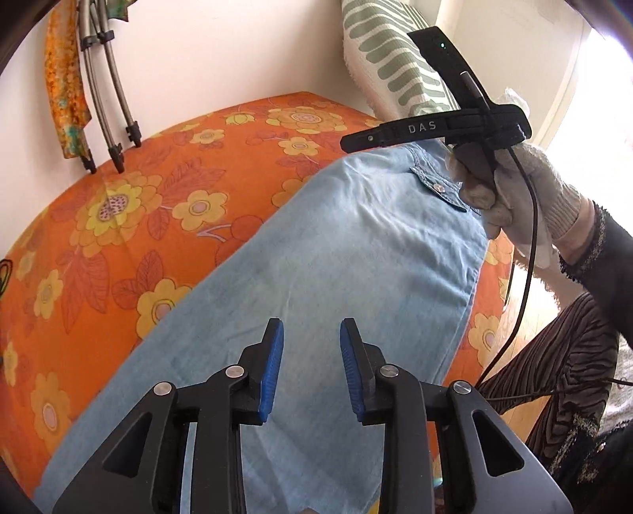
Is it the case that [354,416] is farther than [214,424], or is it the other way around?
[354,416]

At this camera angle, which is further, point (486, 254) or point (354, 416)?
point (486, 254)

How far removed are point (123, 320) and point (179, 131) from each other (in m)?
0.398

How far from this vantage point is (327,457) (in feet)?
0.443

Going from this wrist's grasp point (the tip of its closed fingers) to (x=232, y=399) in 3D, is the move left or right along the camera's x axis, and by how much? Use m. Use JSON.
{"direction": "left", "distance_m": 0.025}

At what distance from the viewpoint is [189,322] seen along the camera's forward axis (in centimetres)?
17.0

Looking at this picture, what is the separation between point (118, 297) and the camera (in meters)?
0.191

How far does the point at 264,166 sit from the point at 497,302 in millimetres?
374

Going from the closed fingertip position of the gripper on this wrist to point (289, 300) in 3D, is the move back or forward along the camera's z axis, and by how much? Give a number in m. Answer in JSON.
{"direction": "forward", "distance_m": 0.071}

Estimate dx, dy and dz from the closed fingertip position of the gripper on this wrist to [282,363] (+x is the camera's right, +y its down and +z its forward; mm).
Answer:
(-22, 43, 44)

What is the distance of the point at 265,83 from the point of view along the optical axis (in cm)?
49.7

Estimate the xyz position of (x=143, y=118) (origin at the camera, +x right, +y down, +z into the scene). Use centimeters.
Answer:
(-33.8, -28.9, 33.7)

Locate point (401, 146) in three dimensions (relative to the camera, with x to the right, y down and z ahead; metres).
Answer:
(0.149, -0.194, 0.354)

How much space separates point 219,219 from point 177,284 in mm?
91

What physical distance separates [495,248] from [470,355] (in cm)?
19.9

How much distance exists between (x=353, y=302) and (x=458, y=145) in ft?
0.551

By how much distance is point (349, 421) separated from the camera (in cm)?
15.4

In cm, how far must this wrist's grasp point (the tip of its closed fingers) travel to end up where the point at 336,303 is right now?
8.1

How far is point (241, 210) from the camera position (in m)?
0.275

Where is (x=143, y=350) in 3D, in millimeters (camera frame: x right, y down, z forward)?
(-134, 70, 151)

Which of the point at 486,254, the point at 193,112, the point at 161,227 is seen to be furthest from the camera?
the point at 193,112

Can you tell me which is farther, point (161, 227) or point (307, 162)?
point (307, 162)

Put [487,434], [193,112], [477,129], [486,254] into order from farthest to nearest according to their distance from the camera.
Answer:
1. [193,112]
2. [486,254]
3. [477,129]
4. [487,434]

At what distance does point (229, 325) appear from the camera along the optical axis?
177 millimetres

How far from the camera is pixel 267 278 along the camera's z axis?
0.203 meters

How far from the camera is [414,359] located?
0.192m

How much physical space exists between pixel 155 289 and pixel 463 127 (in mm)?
300
